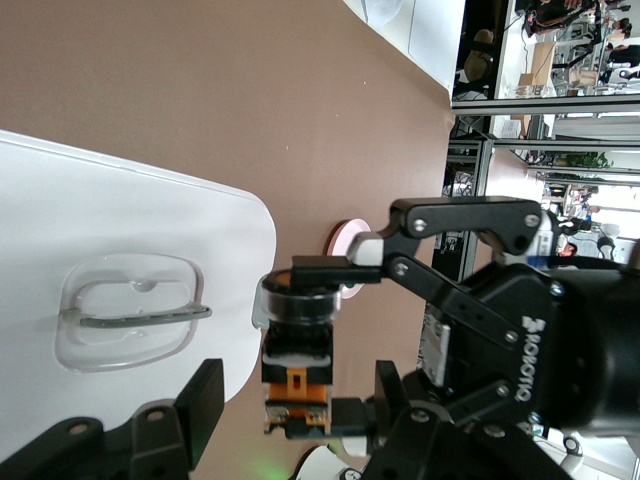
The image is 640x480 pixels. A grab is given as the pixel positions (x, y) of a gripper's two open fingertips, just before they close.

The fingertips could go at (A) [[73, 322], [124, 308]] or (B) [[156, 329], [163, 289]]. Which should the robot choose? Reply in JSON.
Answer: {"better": "B", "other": "finger_hits_object"}

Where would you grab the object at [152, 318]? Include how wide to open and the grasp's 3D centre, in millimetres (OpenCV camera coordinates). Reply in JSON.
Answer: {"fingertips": [[133, 341], [152, 279]], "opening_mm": 52, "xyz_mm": [-147, 54, 315]}

